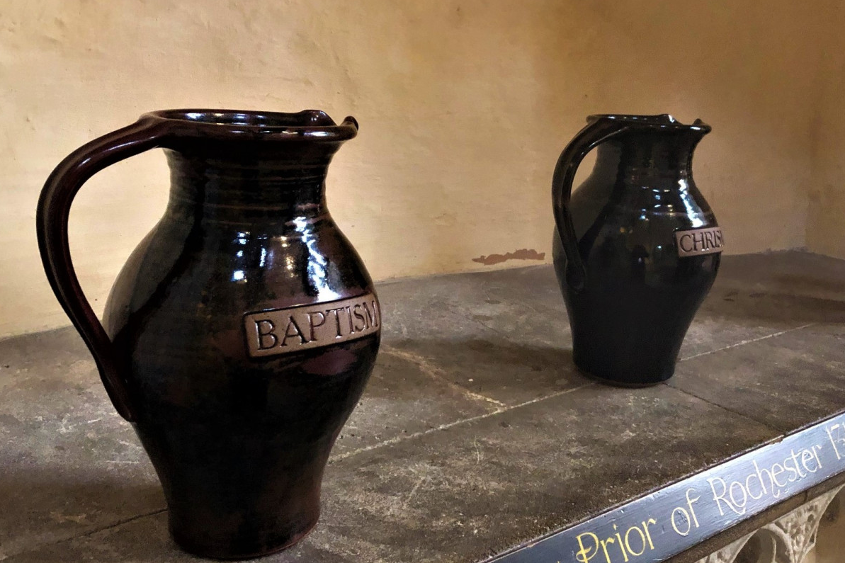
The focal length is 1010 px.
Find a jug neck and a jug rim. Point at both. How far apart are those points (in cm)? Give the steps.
Jug neck: pixel (250, 185), depth ≈ 70.7 cm
Jug rim: pixel (254, 124), depth ≈ 75.1 cm
Offset in the image plane ≈ 5.1 cm
Depth offset = 75.1 − 70.7 = 4.4 cm
Straight-line distance = √(offset in the image plane² + depth offset²) = √(5.1² + 4.4²) = 6.7 cm
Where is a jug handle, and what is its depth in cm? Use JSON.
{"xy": [59, 241], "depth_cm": 67.7}
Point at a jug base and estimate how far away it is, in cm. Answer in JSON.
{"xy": [234, 554], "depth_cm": 77.6}
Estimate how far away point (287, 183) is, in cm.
71.9
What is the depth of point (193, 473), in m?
0.739
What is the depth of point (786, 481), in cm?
101.4
